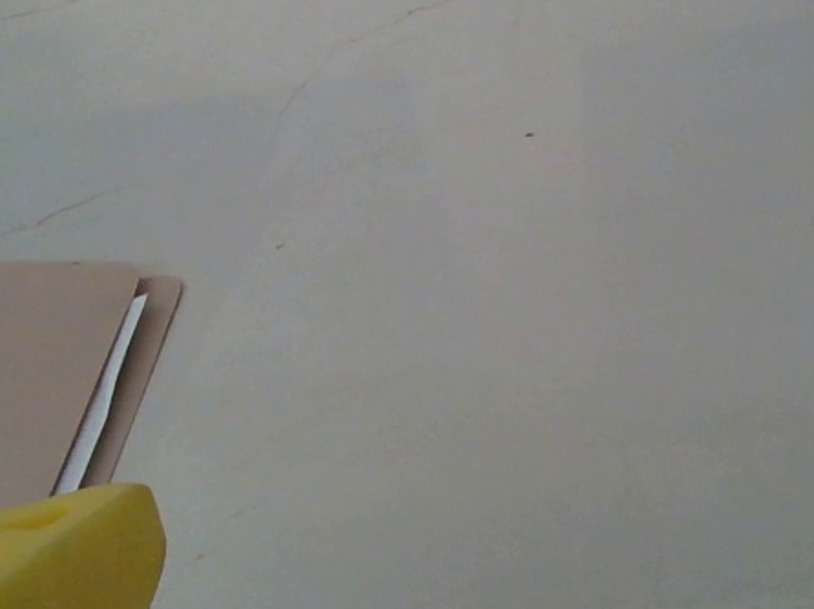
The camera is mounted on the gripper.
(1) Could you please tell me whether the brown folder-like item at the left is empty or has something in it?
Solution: It has something white inside
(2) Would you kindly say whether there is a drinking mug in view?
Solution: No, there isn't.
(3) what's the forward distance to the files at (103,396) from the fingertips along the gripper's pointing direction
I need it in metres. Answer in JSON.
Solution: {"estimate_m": 0.093}
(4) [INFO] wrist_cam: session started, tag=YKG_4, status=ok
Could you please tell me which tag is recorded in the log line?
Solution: The tag recorded in the log line is YKG_4.
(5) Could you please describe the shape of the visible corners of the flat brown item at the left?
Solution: The visible corners are rounded.
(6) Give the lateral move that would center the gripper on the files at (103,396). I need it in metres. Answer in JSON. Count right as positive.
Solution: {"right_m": -0.116}
